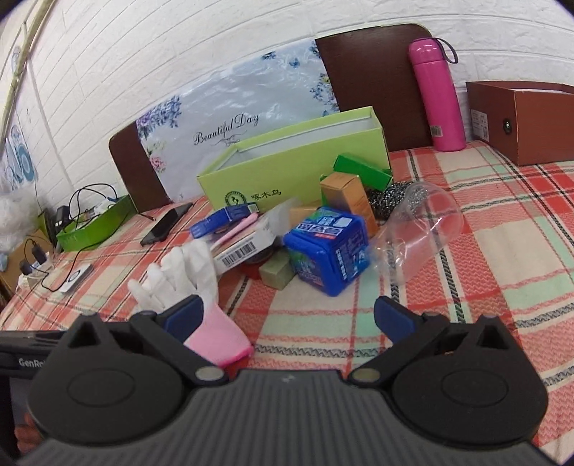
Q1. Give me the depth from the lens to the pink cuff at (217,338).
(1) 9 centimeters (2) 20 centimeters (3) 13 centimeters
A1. (2) 20 centimeters

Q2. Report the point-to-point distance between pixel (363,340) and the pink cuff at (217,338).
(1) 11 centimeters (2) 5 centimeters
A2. (1) 11 centimeters

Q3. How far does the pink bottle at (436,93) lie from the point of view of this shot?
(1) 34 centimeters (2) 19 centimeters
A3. (1) 34 centimeters

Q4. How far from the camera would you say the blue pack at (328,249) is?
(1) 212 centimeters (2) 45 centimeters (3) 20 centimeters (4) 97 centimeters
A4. (3) 20 centimeters

